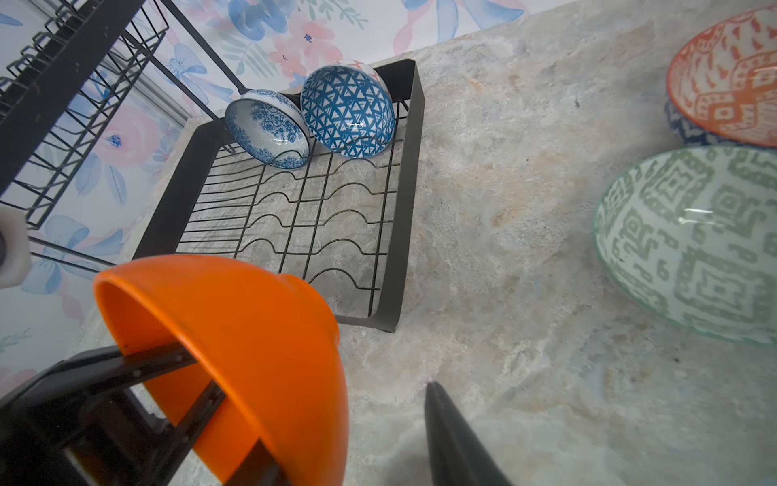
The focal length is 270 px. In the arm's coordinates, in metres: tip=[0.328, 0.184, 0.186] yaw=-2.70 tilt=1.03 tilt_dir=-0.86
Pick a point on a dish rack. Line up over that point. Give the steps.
Dish rack: at (317, 221)
Spot straight below the gripper: (444, 400)
Offset right in the image ≈ -0.128 m
Offset up in the image ≈ 0.189 m
Image right, in the arm's axes = (cos(yaw), sin(yaw)) = (cos(-2.70), sin(-2.70)) = (-0.904, -0.427)
Image up, in the arm's axes = (-sin(yaw), cos(yaw)) = (0.427, -0.904)
Move = offset right × image right + offset up × image up = -0.128 × (-0.904, -0.427) + 0.189 × (0.427, -0.904) = (0.196, -0.116) m
Goal = tip + move = (0.328, 0.184) + (0.196, -0.116) = (0.524, 0.068) m
Distance to move = √(0.196² + (-0.116)²) = 0.228 m
Already lined up (within 0.02 m)? 0.228 ≥ 0.02, so no
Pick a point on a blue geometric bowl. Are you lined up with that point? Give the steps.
Blue geometric bowl: at (346, 102)
Spot straight below the gripper: (444, 400)
Offset right in the image ≈ -0.073 m
Offset up in the image ≈ 0.333 m
Image right, in the arm's axes = (cos(yaw), sin(yaw)) = (cos(-2.70), sin(-2.70)) = (-0.904, -0.427)
Image up, in the arm's axes = (-sin(yaw), cos(yaw)) = (0.427, -0.904)
Move = offset right × image right + offset up × image up = -0.073 × (-0.904, -0.427) + 0.333 × (0.427, -0.904) = (0.208, -0.270) m
Goal = tip + move = (0.328, 0.184) + (0.208, -0.270) = (0.536, -0.086) m
Distance to move = √(0.208² + (-0.270)²) = 0.341 m
Lined up (within 0.02 m)? 0.341 ≥ 0.02, so no
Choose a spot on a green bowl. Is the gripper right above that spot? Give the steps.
Green bowl: at (686, 215)
Spot straight below the gripper: (444, 400)
Offset right in the image ≈ 0.197 m
Offset up in the image ≈ 0.112 m
Image right, in the arm's axes = (cos(yaw), sin(yaw)) = (cos(-2.70), sin(-2.70)) = (-0.904, -0.427)
Image up, in the arm's axes = (-sin(yaw), cos(yaw)) = (0.427, -0.904)
Move = offset right × image right + offset up × image up = 0.197 × (-0.904, -0.427) + 0.112 × (0.427, -0.904) = (-0.130, -0.185) m
Goal = tip + move = (0.328, 0.184) + (-0.130, -0.185) = (0.198, -0.001) m
Distance to move = √((-0.130)² + (-0.185)²) = 0.226 m
Lined up (within 0.02 m)? 0.226 ≥ 0.02, so no
